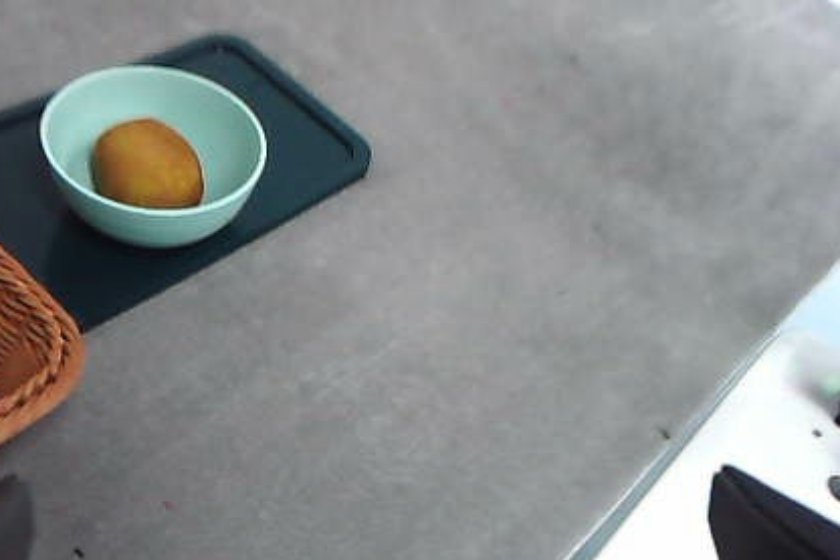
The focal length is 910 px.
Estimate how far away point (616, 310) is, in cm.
58.1
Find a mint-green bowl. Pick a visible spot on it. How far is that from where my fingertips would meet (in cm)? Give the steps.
Where the fingertips would meet: at (382, 496), depth: about 12.3 cm
Mint-green bowl: at (219, 124), depth: about 54.9 cm
Ahead = object depth - fingertip depth = 54.9 - 12.3 = 42.6 cm
Right of the fingertips: about -9.4 cm
Down from the fingertips: about -12.0 cm
Distance = sqrt(ahead^2 + right^2 + down^2) = sqrt(42.6^2 + (-9.4)^2 + (-12.0)^2) = 45.2 cm
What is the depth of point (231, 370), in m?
0.49
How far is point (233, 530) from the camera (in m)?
0.43
